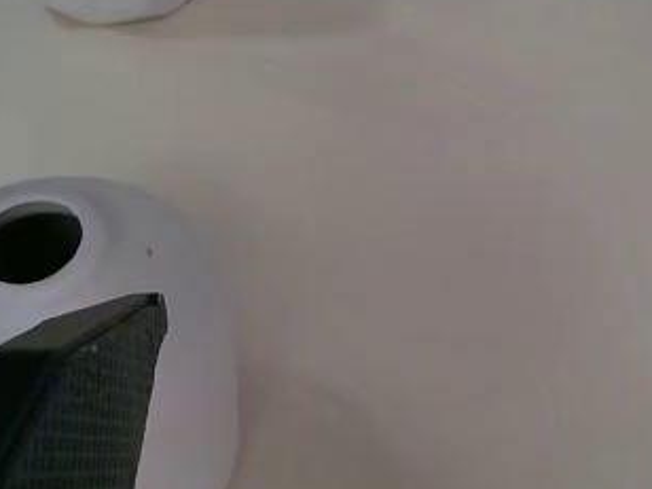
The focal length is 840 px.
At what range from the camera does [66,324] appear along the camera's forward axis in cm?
8.8

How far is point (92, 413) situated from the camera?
0.08 meters

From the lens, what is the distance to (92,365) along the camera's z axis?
0.08 meters

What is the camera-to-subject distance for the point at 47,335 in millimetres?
83

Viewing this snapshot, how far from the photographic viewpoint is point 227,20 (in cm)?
34.9

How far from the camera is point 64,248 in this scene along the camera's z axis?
0.571 feet

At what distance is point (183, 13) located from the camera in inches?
13.76
